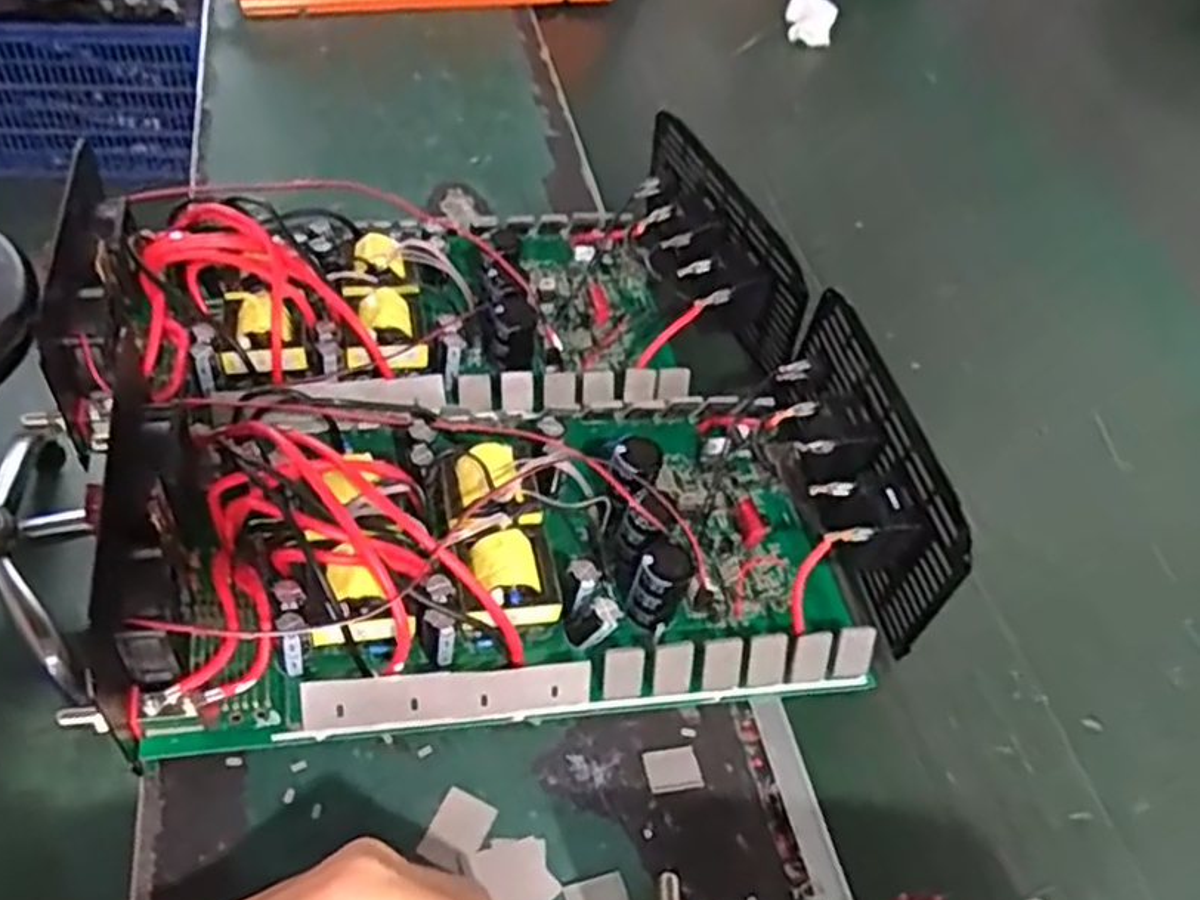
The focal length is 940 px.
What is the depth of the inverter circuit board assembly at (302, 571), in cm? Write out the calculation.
Edge pixels: (88, 595), (961, 506)
Actual size ≈ 42.1 cm
Apparent size = √((961 − 88)² + (595 − 506)²) = 878 px
Distance = focal length × actual size ÷ apparent size = 940 × 42.1 ÷ 878 = 45.1 cm
